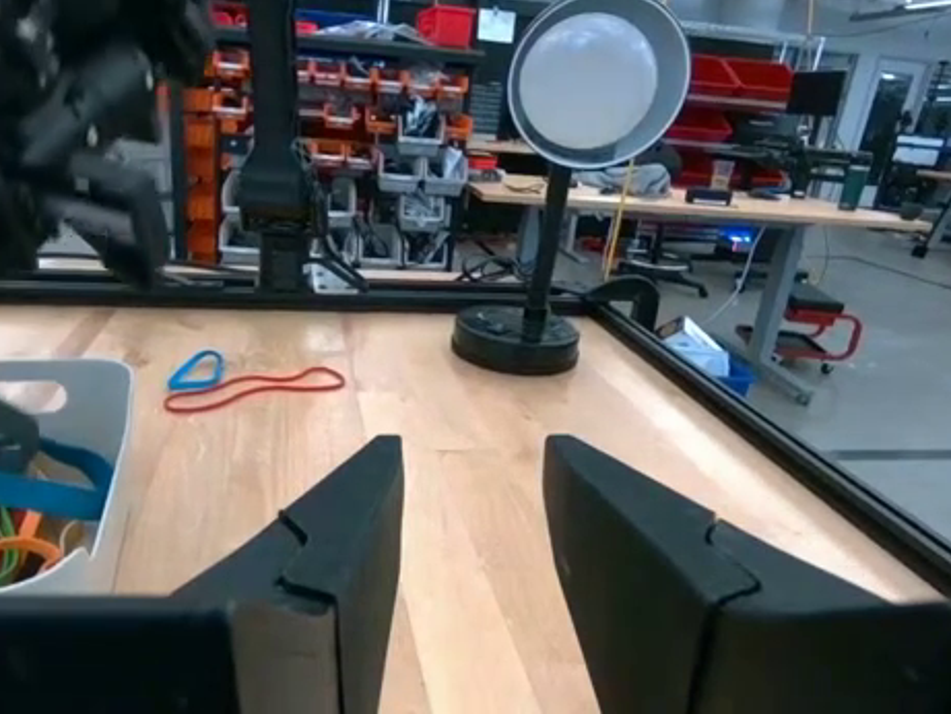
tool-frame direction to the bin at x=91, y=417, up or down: Down.
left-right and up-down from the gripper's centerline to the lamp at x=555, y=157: 0.10 m to the right, then 0.01 m up.
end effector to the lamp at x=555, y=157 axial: 0.43 m.
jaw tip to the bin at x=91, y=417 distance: 0.31 m.
